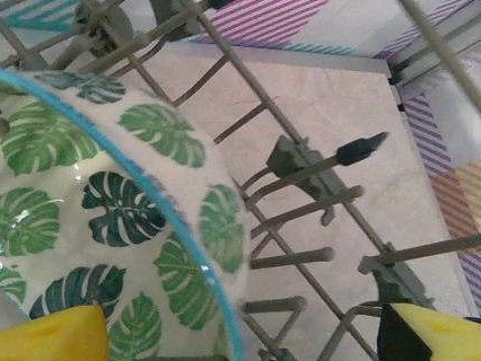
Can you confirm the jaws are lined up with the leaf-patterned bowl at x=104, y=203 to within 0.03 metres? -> nope
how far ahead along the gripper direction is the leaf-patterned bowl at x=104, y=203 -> 0.087 metres
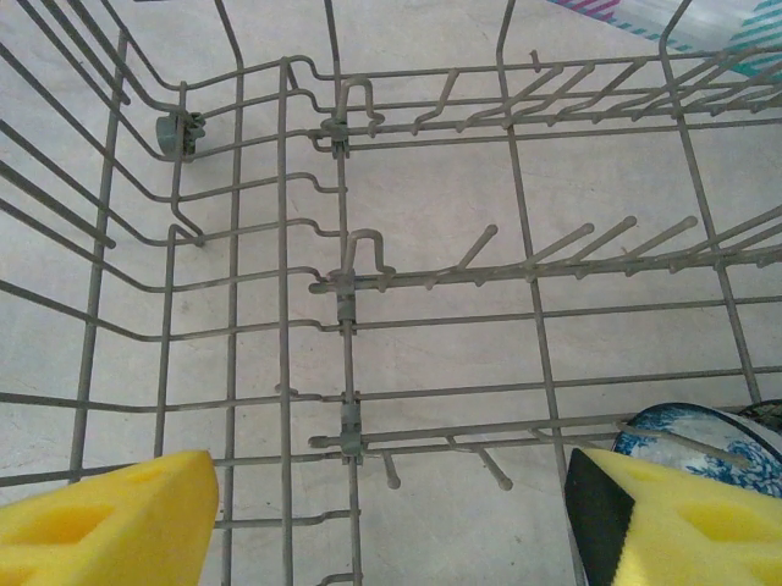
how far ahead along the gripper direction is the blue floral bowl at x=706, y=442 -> 0.109 metres
